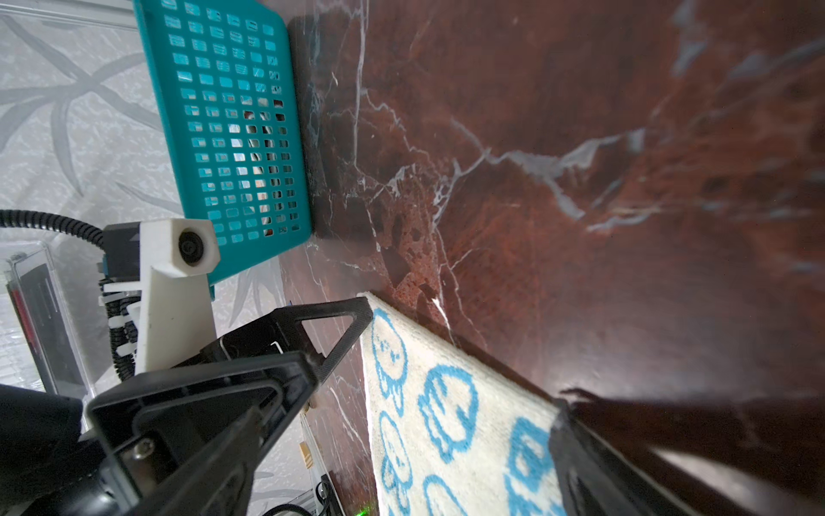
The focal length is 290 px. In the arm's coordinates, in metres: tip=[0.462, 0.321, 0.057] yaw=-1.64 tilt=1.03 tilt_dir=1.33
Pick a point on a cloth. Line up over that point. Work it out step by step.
Cloth: at (459, 428)
Where the gripper would land: (493, 373)
Offset right in the image ≈ -0.013 m
Offset up in the image ≈ -0.036 m
Image right, in the arm's axes = (cos(yaw), sin(yaw)) = (cos(-1.64), sin(-1.64)) = (-0.069, -0.998)
Image up, in the arm's axes = (-sin(yaw), cos(yaw)) = (0.998, -0.069)
Move = offset right × image right + offset up × image up = -0.013 × (-0.069, -0.998) + (-0.036) × (0.998, -0.069) = (-0.035, 0.015) m
New position = tip + move = (0.462, 0.321) + (-0.035, 0.015) = (0.427, 0.336) m
Distance to move = √((-0.035)² + 0.015²) = 0.038 m
Lined up already (within 0.02 m)? 0.038 ≥ 0.02, so no
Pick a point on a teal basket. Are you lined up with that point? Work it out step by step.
Teal basket: at (216, 47)
Where the gripper would land: (493, 373)
Offset right in the image ≈ -0.231 m
Offset up in the image ≈ 0.151 m
Image right, in the arm's axes = (cos(yaw), sin(yaw)) = (cos(-1.64), sin(-1.64)) = (-0.069, -0.998)
Image up, in the arm's axes = (-sin(yaw), cos(yaw)) = (0.998, -0.069)
Move = offset right × image right + offset up × image up = -0.231 × (-0.069, -0.998) + 0.151 × (0.998, -0.069) = (0.167, 0.220) m
New position = tip + move = (0.462, 0.321) + (0.167, 0.220) = (0.629, 0.541) m
Distance to move = √(0.167² + 0.220²) = 0.276 m
Lined up (within 0.02 m)? 0.276 ≥ 0.02, so no
